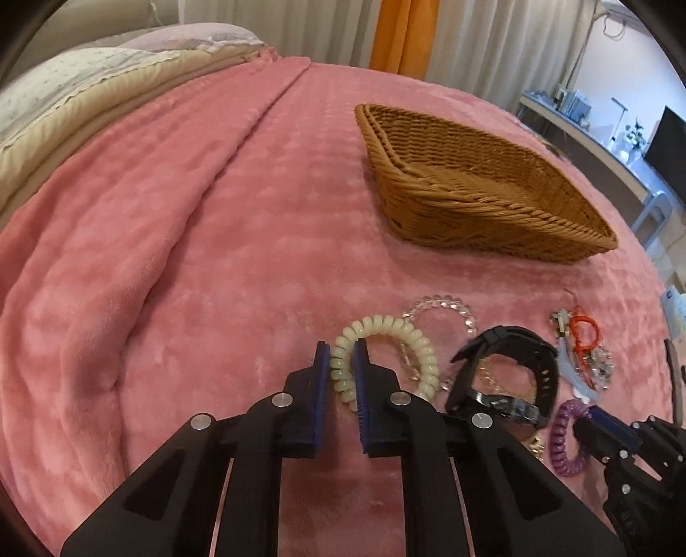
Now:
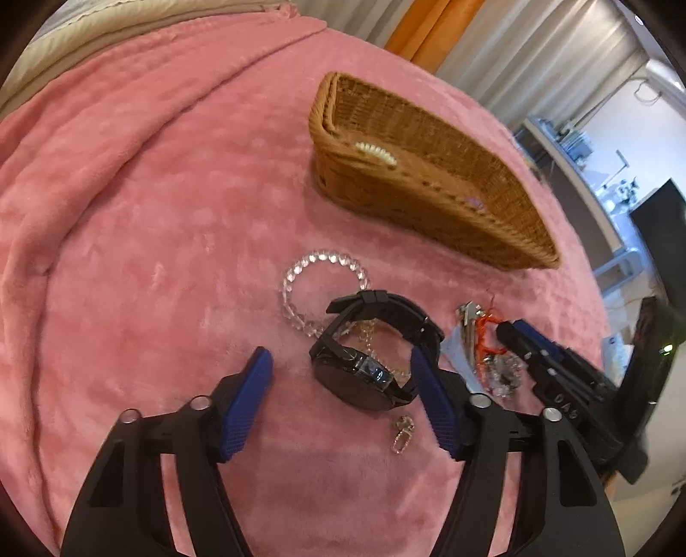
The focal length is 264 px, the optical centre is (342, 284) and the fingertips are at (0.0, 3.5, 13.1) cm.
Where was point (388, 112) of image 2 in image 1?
[423, 134]
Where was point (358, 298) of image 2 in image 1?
[482, 342]
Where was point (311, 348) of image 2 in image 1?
[446, 403]
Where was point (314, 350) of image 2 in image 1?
[450, 404]
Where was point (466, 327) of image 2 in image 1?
[563, 334]
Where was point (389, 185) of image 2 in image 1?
[477, 216]
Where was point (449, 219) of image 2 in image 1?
[524, 232]
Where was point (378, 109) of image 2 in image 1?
[413, 133]
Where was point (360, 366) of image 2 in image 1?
[511, 410]
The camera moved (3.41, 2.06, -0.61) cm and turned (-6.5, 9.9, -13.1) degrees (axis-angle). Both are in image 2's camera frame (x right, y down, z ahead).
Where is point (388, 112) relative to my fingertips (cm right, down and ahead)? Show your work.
Match in image 1: (423, 134)
Lens distortion: too large to triangulate
Depth ≈ 25.2 cm
Right of the camera ≈ 5.2 cm
Down from the camera ≈ -19.6 cm
Offset = (right, down, depth) − fingertips = (5.2, -19.6, 25.2) − (0.0, 3.5, 13.1) = (5.2, -23.1, 12.1) cm
Would the fingertips close on that exact spot? no
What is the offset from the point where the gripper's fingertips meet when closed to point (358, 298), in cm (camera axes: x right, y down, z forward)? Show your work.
Match in image 1: (482, 342)
Lens distortion: too large to triangulate
Depth ≈ 13.8 cm
Right of the camera = (x − centre x) × depth ÷ focal length = (358 − 342) × 13.8 ÷ 264 = 0.8 cm
Down from the camera = (y − centre y) × depth ÷ focal length = (298 − 284) × 13.8 ÷ 264 = 0.7 cm
Offset = (right, down, depth) − fingertips = (0.8, 0.7, 13.8) − (0.0, 3.5, 13.1) = (0.8, -2.8, 0.7) cm
Would the fingertips close on that exact spot? no
